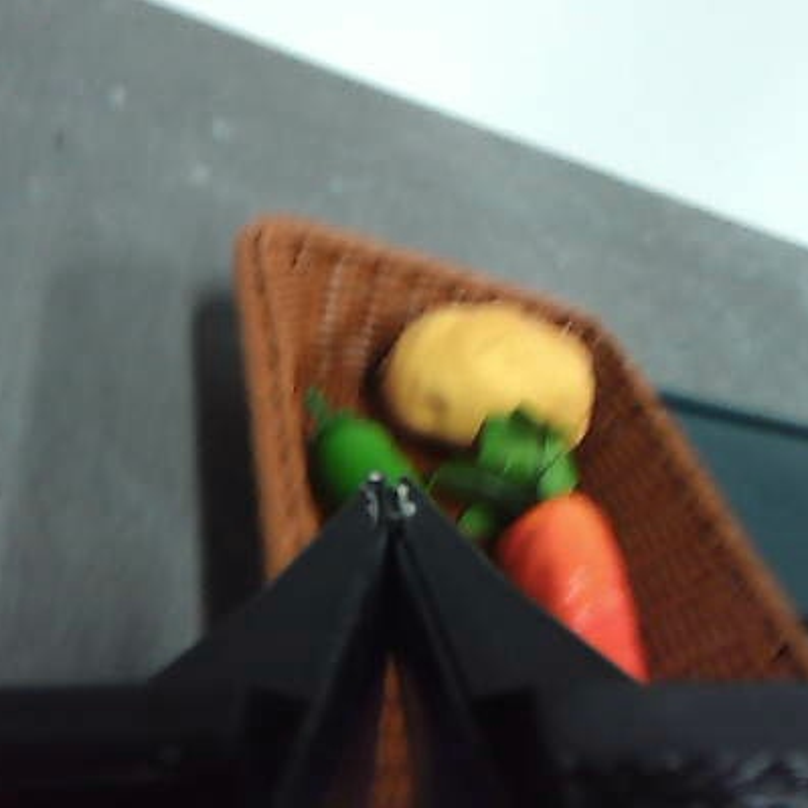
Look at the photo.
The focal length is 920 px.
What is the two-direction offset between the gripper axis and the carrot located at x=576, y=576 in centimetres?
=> 6.3 right and 11.9 down
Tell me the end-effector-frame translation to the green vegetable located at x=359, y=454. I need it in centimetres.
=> 1.1 left, 8.4 down and 17.0 forward
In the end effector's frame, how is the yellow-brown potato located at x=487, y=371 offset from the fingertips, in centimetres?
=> 3.8 right, 7.3 down and 21.9 forward
